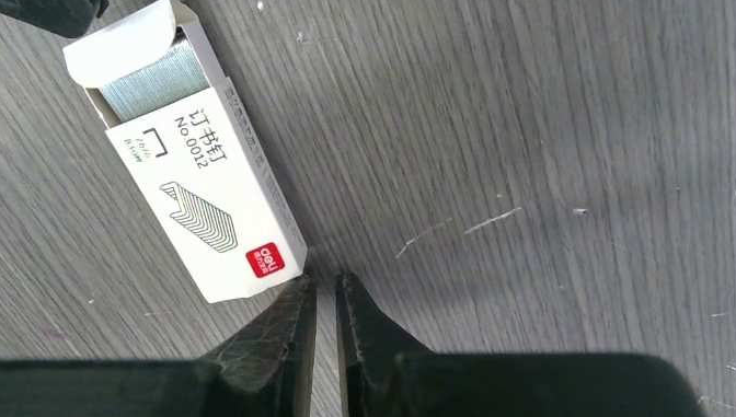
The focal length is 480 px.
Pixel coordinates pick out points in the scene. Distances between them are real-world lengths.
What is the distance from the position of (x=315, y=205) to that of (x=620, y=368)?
0.358 ft

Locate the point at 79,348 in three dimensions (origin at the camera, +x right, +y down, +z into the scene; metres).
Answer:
(-0.104, 0.050, 0.161)

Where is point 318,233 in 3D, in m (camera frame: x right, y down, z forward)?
(-0.015, 0.008, 0.142)

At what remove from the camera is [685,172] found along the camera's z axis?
135 mm

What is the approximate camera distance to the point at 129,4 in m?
0.113

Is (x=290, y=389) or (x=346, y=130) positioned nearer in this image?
(x=290, y=389)

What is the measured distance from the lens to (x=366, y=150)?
0.130 m

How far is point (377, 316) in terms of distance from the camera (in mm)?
101

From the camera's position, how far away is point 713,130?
0.130 meters

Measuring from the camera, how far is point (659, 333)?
160mm

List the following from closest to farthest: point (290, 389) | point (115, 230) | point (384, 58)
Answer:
point (290, 389) → point (384, 58) → point (115, 230)

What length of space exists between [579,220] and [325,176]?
0.074m

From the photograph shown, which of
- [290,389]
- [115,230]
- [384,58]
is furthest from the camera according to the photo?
[115,230]

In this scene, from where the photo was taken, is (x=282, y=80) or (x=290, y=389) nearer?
(x=290, y=389)

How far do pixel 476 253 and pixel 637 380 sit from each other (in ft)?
0.369

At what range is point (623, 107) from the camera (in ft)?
0.416

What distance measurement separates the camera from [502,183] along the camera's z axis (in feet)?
0.445

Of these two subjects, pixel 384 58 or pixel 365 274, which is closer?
pixel 384 58

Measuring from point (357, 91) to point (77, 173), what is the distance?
0.278 feet

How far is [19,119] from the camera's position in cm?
12.5

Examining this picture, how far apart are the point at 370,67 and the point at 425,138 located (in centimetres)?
2.4

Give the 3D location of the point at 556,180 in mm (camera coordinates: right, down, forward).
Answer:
(52, -8, 135)

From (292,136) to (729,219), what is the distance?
12.6 cm
